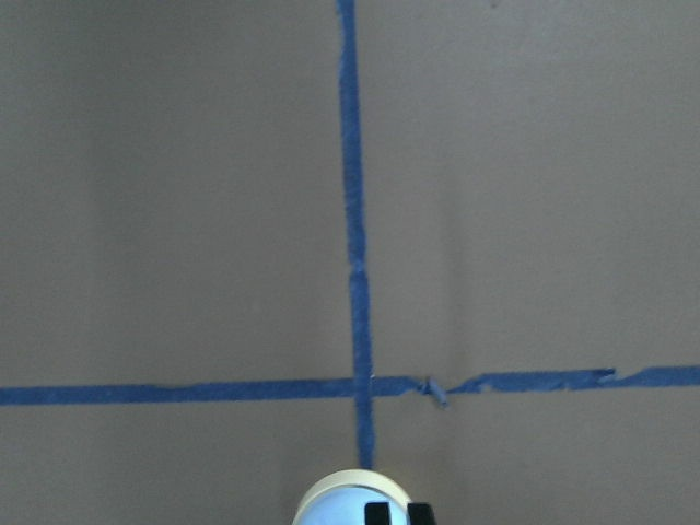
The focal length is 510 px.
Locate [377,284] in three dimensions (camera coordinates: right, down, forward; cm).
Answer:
(1.3, 1.2, 25.4)

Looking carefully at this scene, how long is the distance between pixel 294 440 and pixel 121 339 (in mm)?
103

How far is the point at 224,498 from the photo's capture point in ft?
0.85

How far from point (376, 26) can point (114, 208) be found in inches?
6.41

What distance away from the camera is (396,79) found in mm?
253

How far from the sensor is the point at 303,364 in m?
0.26

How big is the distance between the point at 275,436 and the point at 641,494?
0.18m

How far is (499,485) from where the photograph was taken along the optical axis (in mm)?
251

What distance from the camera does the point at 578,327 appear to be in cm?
24.8

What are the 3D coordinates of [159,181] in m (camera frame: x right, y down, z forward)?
(-0.099, -0.041, 0.260)

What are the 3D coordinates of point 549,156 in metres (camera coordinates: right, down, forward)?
(0.097, -0.051, 0.249)

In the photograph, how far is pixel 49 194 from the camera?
264mm

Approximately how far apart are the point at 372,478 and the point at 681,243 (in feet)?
0.62

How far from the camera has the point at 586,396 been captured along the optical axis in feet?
0.81

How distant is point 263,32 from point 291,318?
146 millimetres

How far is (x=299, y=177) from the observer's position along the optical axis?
0.26 metres

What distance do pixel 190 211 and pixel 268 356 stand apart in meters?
0.08

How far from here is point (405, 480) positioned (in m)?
0.25
